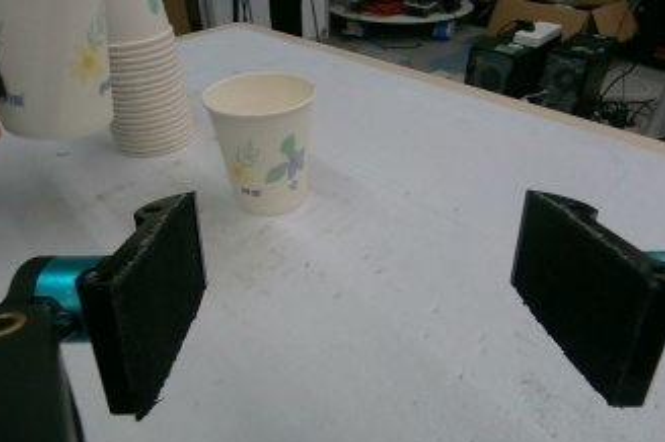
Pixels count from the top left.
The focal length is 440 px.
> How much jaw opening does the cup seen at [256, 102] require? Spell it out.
fifty-seven millimetres
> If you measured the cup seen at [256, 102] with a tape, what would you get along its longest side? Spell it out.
ninety-nine millimetres
